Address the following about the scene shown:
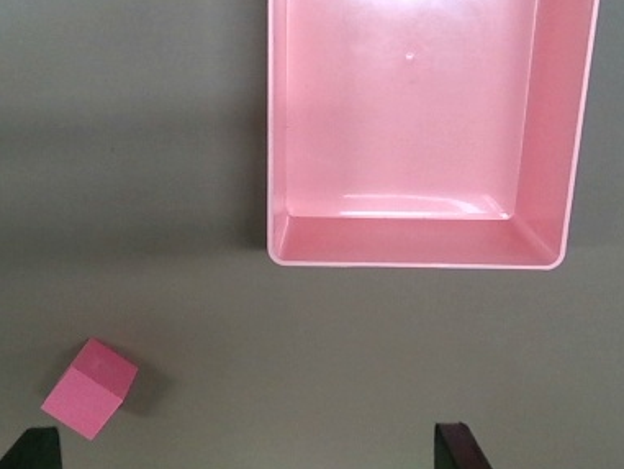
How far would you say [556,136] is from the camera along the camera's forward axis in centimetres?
52.3

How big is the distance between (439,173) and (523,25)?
14.9 cm

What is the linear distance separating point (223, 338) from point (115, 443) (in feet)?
0.59

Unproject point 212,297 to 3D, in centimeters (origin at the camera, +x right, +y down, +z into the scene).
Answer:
(-10.1, 6.3, 64.0)

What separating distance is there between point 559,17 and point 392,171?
0.631ft

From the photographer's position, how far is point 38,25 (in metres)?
0.55

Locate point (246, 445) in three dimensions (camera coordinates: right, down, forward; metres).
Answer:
(-0.072, 0.229, 0.700)

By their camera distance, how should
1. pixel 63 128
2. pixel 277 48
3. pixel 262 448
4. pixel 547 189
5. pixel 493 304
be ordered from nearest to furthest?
pixel 277 48
pixel 547 189
pixel 63 128
pixel 493 304
pixel 262 448

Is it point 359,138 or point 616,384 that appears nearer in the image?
point 359,138

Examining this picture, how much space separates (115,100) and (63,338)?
0.26m

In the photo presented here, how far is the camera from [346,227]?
0.59 m

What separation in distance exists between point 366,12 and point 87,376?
42.8cm

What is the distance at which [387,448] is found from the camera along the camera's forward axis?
701mm

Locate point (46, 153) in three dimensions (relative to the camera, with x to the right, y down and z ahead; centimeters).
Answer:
(-25.2, -7.7, 58.9)

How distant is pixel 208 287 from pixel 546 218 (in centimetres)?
32.3

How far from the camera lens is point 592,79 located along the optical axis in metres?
0.57

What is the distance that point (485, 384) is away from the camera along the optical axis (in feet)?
2.21

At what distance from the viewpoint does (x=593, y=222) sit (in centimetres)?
61.5

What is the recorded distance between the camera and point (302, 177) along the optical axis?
1.970ft

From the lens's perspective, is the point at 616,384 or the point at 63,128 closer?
the point at 63,128

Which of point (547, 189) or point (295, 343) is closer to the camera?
point (547, 189)

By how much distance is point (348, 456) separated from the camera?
705 mm

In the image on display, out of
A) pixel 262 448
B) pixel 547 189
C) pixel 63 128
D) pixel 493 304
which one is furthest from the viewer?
pixel 262 448
